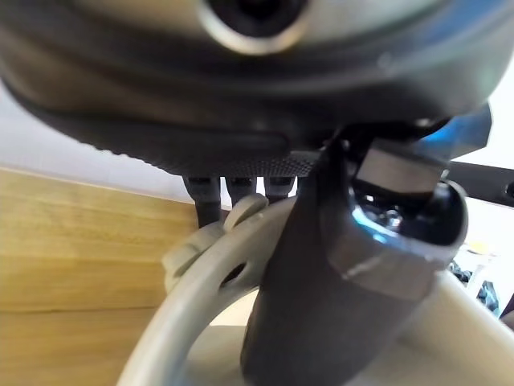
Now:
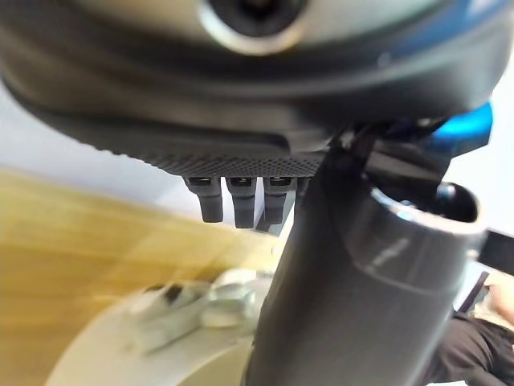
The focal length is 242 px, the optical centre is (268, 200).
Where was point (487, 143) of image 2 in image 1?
on the gripper
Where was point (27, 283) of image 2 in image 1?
[92, 312]
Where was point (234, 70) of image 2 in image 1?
on the gripper
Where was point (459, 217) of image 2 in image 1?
on the gripper
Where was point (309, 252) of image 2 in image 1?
on the gripper
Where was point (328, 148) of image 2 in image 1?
on the gripper
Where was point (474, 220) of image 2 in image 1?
on the gripper
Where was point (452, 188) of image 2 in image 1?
on the gripper
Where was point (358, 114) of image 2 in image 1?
on the gripper
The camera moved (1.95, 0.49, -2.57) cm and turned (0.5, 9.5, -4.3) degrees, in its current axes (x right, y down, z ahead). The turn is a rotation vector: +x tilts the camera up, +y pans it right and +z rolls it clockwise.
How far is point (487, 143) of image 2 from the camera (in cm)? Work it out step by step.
Match in image 1: it moves with the camera, so can't triangulate
Depth: about 5.5 cm
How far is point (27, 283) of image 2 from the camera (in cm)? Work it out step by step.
Match in image 1: (92, 312)
Lens distortion: small
With the camera's turn undone = (92, 312) rotated by (-0.5, -9.5, 4.3) degrees = (11, 315)
Parallax in y = 315 - 283 = 32 px
Pixels from centre = 315 - 200 = 115 px
Depth = (focal length * move down - pixels from centre * move ahead) / parallax = (242 * 0.49 - 115 * (-2.57)) / 32 = (118.58 - (-295.55)) / 32 = 414.13 / 32 = 12.9 cm
